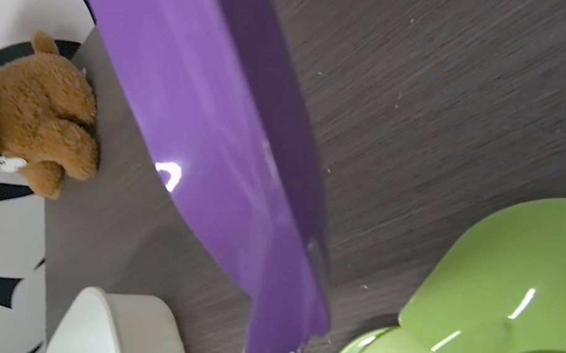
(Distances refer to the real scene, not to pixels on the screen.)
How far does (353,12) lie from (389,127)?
0.076 metres

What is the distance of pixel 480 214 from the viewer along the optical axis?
19.7 centimetres

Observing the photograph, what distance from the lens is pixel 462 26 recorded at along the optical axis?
0.214m

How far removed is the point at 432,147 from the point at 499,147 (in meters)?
0.032

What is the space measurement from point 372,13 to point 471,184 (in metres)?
0.115

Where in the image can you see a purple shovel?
(204, 82)

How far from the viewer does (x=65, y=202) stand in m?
0.576

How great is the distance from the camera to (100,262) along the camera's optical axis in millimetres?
478

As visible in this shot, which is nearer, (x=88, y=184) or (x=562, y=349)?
(x=562, y=349)

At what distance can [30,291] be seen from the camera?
24.89 inches

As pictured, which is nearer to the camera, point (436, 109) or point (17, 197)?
point (436, 109)

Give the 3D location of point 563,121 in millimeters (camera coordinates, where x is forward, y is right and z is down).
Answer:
(179, 119, -22)

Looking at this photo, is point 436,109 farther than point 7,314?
No

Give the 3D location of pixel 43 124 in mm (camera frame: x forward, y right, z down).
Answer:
(495, -284, -57)

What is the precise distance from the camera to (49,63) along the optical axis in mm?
527

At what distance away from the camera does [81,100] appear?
52.6 centimetres

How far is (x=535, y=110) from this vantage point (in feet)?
0.613

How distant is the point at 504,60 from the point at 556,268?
0.090 metres
